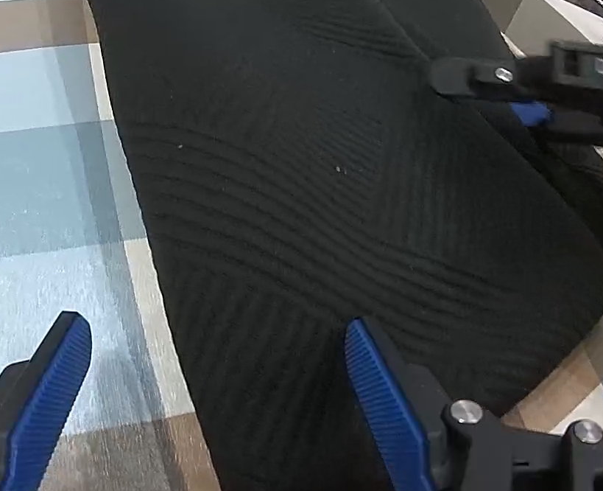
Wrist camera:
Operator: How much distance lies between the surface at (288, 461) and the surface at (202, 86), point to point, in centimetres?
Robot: 14.0 centimetres
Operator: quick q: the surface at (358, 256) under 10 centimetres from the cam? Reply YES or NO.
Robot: NO
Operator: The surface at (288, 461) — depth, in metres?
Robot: 0.121 metres
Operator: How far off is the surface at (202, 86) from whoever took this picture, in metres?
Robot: 0.171 metres
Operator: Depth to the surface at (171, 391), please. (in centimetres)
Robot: 14.8 centimetres
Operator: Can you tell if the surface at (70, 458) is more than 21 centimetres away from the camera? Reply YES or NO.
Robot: NO
